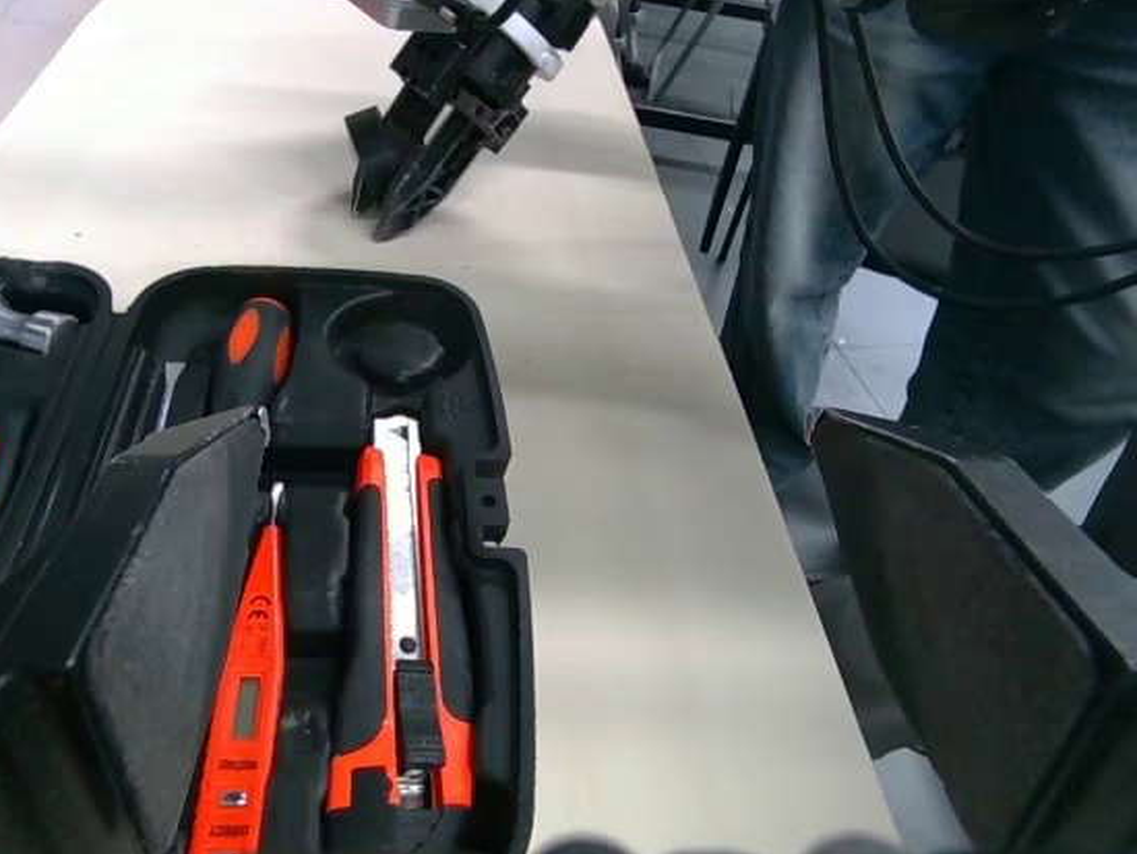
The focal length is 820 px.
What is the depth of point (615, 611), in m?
0.275
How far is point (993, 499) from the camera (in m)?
0.072
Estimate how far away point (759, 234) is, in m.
0.851
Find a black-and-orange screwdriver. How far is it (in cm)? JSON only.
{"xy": [404, 749], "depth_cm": 21.9}
